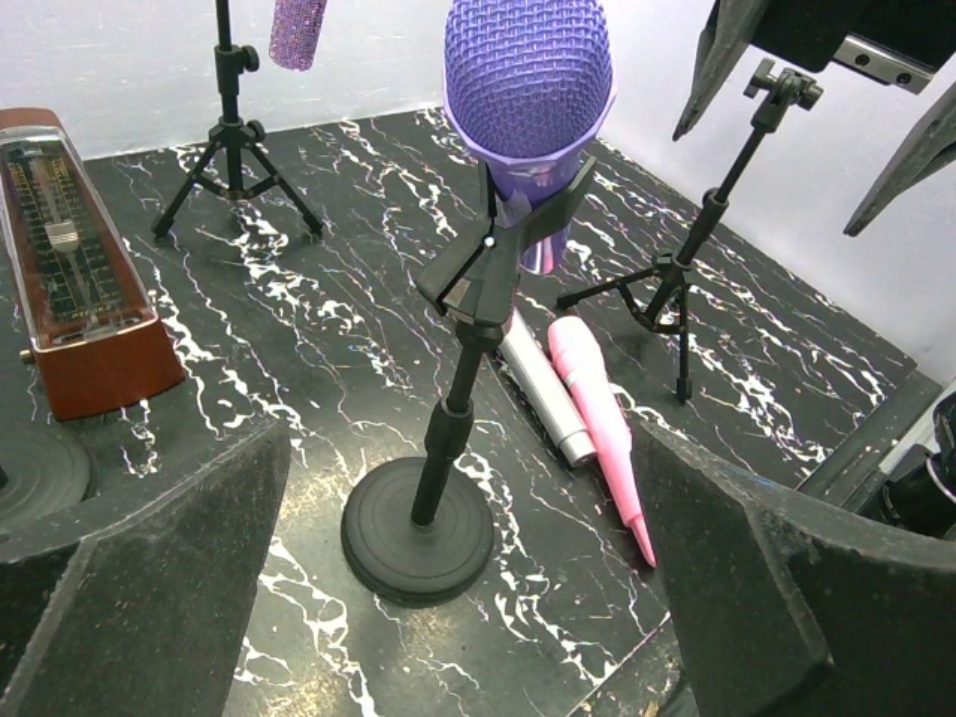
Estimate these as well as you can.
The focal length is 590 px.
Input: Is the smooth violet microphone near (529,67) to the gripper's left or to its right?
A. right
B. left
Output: A. right
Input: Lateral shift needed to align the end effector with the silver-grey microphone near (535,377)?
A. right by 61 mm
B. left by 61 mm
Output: A. right by 61 mm
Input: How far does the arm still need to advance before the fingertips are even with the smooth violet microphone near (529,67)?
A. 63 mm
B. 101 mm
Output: A. 63 mm
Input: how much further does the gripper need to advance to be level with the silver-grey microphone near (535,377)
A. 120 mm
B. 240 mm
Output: B. 240 mm
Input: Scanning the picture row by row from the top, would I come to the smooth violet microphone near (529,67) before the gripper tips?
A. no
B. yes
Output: B. yes
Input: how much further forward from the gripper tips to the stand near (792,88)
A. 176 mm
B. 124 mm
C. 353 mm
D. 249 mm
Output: C. 353 mm
